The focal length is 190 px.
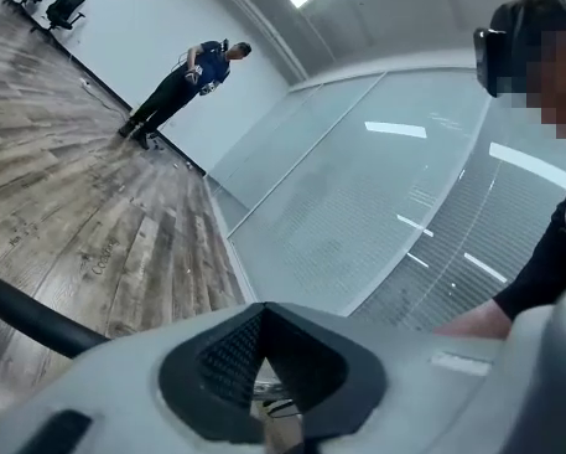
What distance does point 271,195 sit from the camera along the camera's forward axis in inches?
61.60

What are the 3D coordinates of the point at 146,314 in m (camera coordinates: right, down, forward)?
(-0.407, 0.276, 0.461)

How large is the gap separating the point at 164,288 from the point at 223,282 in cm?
43.7

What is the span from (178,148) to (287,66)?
267.8cm

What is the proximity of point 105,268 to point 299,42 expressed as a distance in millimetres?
4397

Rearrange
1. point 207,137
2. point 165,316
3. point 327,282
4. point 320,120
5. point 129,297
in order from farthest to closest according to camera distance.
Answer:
point 207,137 → point 320,120 → point 327,282 → point 165,316 → point 129,297

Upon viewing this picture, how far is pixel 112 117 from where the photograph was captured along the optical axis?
1374mm

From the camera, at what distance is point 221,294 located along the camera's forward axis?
90.9cm

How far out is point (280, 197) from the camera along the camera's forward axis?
1472 millimetres

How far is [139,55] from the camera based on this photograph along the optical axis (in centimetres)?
181.9

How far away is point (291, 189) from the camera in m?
1.44

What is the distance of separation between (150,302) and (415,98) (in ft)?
6.50

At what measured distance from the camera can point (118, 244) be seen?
21.53 inches

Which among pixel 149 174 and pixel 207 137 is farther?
pixel 207 137

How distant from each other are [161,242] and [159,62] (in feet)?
11.04

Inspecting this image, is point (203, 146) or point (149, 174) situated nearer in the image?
point (149, 174)

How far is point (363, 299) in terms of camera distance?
75.2 centimetres

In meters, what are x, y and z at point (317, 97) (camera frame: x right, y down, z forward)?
(0.497, -1.708, 2.180)

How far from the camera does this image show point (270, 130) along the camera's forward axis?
2486mm

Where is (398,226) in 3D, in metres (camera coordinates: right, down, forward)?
(0.531, 0.002, 0.812)

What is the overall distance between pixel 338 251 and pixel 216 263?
733 mm

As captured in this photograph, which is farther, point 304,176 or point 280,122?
point 280,122

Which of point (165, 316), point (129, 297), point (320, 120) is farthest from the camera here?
point (320, 120)
